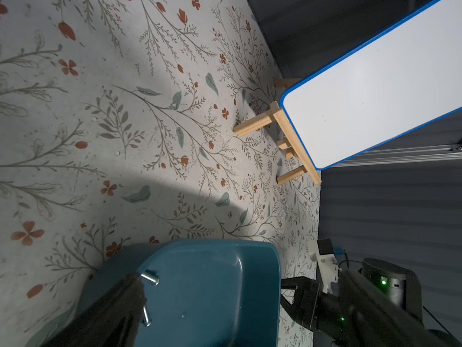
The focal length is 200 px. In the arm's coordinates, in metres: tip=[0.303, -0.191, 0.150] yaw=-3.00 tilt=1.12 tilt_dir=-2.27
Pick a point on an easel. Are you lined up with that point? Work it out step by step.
Easel: pixel (291, 144)
Where the gripper would land if it went straight down: (150, 259)
Error right in the image ≈ 0.223 m
Error up in the image ≈ 0.120 m
Image right, in the arm's axes = (cos(yaw), sin(yaw)) = (cos(-3.00), sin(-3.00)) = (-0.990, -0.141)
Image up, in the arm's axes = (-sin(yaw), cos(yaw)) = (0.141, -0.990)
Move = error right × image right + error up × image up = 0.223 × (-0.990, -0.141) + 0.120 × (0.141, -0.990) = (-0.204, -0.150) m
Target = tip + move = (0.303, -0.191) + (-0.204, -0.150) = (0.099, -0.341) m
Length of the move = √((-0.204)² + (-0.150)²) = 0.253 m
Lined up (within 0.02 m)? 0.253 ≥ 0.02, so no
